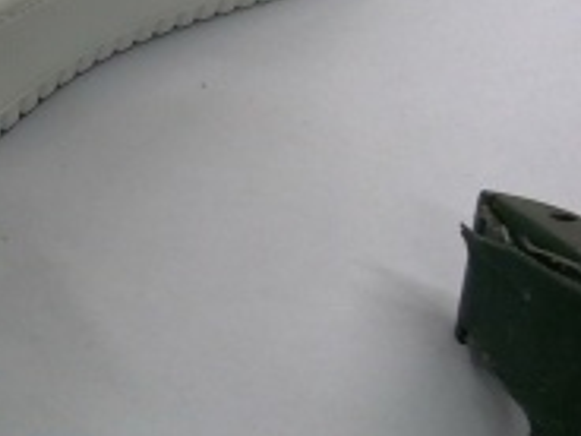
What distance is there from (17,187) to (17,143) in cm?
1.0

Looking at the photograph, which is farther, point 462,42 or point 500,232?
point 462,42

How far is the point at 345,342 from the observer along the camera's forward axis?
0.355 feet

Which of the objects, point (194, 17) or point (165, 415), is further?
point (194, 17)

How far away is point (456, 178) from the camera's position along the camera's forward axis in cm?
13.1

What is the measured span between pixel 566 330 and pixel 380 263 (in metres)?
0.042

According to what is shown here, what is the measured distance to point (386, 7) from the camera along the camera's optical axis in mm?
158

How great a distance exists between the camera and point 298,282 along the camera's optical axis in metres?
0.113

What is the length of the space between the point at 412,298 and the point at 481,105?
4.8 centimetres

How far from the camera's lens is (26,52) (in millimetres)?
107

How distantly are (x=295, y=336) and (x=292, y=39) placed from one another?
6.9 cm

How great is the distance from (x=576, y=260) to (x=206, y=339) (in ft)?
0.164

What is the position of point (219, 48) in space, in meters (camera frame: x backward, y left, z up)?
(-0.142, 0.015, 0.035)

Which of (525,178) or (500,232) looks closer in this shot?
(500,232)

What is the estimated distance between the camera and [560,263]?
0.269 feet

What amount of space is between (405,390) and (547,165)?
0.055 metres

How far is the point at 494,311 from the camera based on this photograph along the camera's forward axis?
0.090 m

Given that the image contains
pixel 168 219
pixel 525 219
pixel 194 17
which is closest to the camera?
pixel 525 219

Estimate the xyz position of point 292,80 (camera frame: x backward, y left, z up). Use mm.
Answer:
(-140, 0, 28)

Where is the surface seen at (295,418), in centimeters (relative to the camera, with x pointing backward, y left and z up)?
(-10.0, 0.0, -2.8)

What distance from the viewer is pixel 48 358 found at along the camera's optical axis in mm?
97

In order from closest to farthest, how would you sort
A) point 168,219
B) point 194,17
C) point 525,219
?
point 525,219 → point 168,219 → point 194,17

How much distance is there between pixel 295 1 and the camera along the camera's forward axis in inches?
6.11
